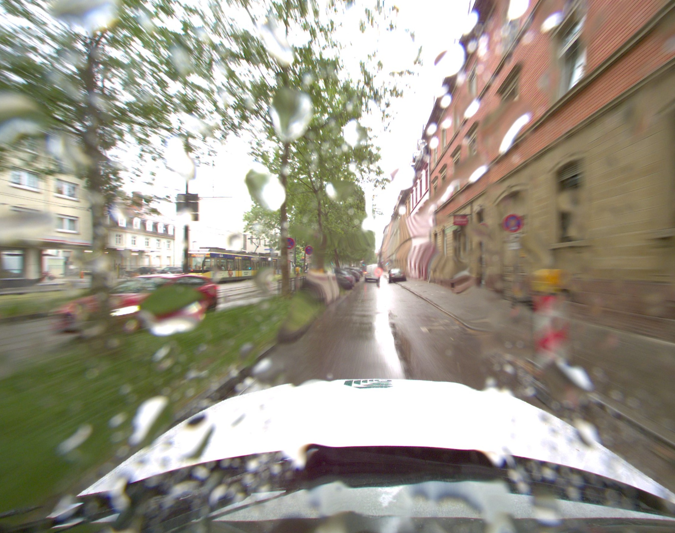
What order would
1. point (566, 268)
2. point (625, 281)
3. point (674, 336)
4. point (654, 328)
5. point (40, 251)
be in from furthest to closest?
1. point (40, 251)
2. point (566, 268)
3. point (625, 281)
4. point (654, 328)
5. point (674, 336)

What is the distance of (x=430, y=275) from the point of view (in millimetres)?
23376

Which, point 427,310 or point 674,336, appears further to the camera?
point 427,310

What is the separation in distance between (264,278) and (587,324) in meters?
31.3

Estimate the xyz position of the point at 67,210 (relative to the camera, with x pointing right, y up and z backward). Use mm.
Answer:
(-22070, 4547, -26338)

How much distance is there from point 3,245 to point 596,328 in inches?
1280

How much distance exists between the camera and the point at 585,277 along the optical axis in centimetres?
628

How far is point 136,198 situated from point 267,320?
11217 mm

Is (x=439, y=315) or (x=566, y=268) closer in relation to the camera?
(x=566, y=268)

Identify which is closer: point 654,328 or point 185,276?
point 654,328

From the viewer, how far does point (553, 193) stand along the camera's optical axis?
24.8ft

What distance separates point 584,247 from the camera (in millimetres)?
6328

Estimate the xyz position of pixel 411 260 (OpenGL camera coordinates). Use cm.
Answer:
(929, 71, -3563)

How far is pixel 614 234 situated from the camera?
216 inches

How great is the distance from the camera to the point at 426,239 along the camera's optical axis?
25.7m

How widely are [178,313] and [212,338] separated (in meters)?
3.05

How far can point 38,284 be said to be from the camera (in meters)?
24.2

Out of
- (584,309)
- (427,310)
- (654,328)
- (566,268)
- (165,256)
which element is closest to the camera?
(654,328)

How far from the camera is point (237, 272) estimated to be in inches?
1294

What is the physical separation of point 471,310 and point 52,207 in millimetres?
31525

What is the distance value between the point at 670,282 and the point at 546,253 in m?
3.51

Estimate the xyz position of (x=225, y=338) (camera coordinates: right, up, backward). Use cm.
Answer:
(-222, -143, -614)

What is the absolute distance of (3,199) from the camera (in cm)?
2213
